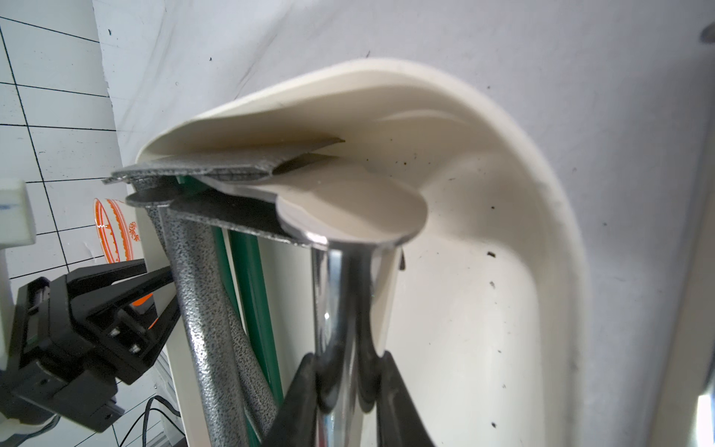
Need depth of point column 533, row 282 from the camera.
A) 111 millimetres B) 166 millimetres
A
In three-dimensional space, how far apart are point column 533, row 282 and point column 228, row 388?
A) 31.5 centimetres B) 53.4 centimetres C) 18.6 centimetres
C
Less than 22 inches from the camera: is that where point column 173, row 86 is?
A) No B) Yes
B
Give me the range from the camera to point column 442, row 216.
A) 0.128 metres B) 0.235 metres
A
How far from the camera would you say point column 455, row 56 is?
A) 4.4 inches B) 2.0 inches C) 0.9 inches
A
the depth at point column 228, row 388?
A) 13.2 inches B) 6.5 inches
B
